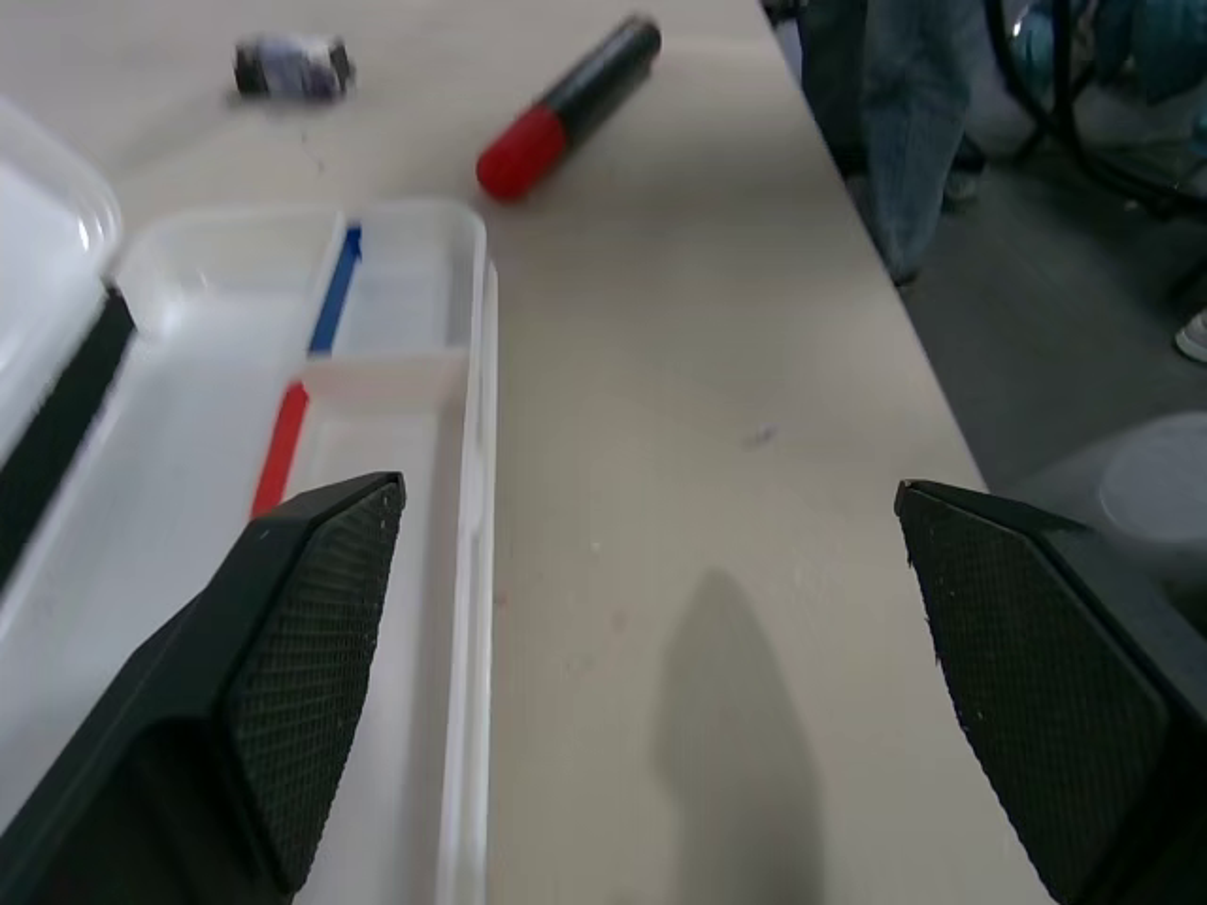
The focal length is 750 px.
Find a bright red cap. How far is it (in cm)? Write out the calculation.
Location: (525, 151)
Endpoints: (502, 134), (542, 174)
Size in the image = √((542 - 502)² + (174 - 134)²) = 57 px
Physical size ≈ 1.7 cm
Depth = focal length · physical size / size in the image = 750 · 1.7 / 57 = 22.4 cm
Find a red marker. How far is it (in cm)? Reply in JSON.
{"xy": [606, 76], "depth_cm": 26.7}
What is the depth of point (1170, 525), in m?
0.289
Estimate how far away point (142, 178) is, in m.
0.237
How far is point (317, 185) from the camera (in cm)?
23.7
